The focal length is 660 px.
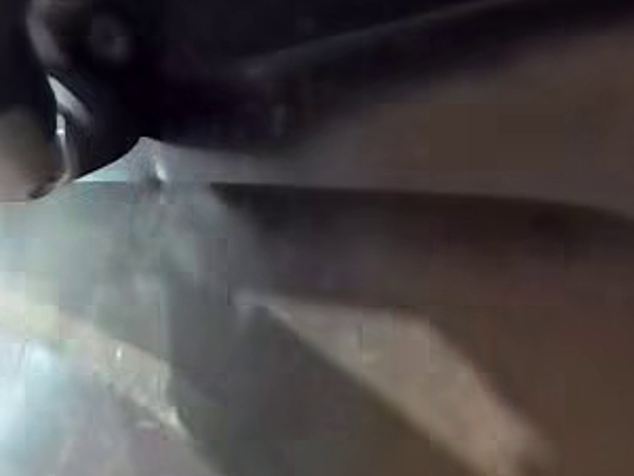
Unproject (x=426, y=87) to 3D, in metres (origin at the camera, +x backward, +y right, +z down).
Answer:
(-0.081, 0.013, -0.019)

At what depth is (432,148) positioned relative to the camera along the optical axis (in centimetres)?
8.4

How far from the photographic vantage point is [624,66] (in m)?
0.062

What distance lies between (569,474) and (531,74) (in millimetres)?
48

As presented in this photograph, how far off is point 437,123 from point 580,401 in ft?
0.123

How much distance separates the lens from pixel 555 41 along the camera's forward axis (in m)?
0.067

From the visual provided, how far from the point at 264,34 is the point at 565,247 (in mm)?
46

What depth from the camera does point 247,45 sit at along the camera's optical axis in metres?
0.090

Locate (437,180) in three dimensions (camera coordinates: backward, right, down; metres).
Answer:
(-0.087, 0.015, -0.008)

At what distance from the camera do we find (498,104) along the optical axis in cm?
7.4

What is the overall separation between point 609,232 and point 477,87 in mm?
21

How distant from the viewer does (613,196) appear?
66 mm

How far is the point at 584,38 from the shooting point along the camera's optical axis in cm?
6.5

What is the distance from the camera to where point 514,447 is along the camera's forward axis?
8.9 centimetres

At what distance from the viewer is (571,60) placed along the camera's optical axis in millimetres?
66

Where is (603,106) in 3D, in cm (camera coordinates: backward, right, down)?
(-6.4, 2.7, -1.3)

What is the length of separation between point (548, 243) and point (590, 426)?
2.2cm
